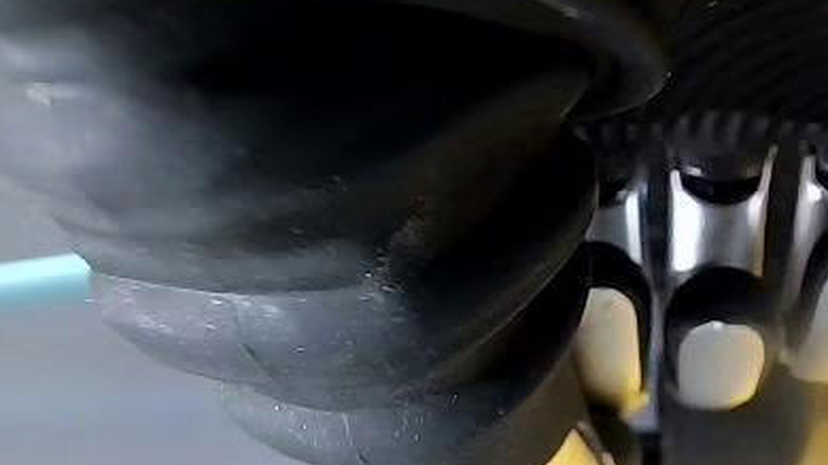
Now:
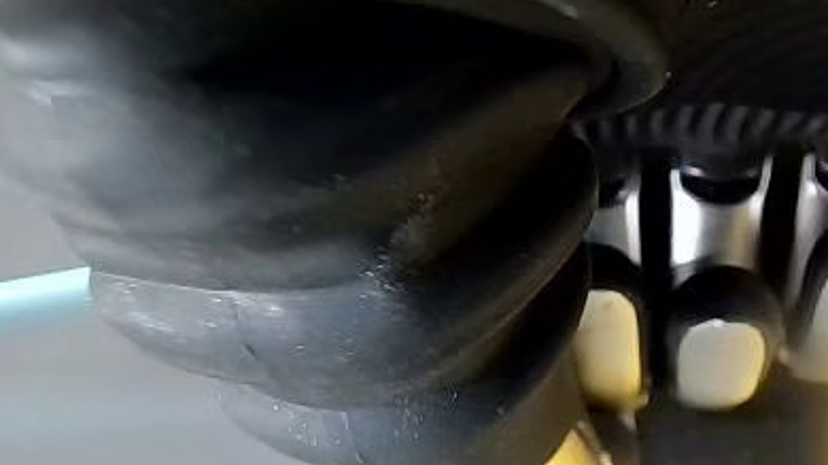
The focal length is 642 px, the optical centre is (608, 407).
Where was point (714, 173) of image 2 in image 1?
on the gripper
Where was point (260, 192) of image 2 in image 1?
on the gripper
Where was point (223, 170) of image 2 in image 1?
on the gripper
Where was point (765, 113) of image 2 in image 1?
on the gripper
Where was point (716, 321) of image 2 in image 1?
moved
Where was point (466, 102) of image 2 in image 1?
on the gripper
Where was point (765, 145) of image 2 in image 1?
on the gripper
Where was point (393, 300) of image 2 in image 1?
on the gripper
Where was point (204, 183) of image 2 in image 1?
on the gripper
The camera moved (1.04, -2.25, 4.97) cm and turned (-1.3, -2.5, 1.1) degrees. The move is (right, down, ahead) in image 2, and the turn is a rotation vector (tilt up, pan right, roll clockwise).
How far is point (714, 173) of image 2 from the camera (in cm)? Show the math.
Match in image 1: it moves with the camera, so can't triangulate
Estimated depth ≈ 10.3 cm
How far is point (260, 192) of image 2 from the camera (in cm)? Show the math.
Match in image 1: it moves with the camera, so can't triangulate
Estimated depth ≈ 4.7 cm
